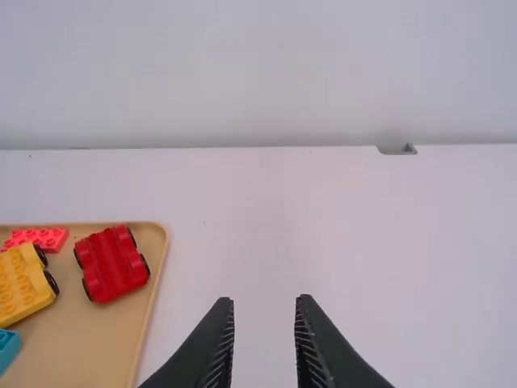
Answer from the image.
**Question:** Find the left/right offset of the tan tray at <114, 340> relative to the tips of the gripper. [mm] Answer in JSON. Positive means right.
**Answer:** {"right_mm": -142}

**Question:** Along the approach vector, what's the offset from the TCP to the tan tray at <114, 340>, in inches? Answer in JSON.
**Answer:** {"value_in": 5.2}

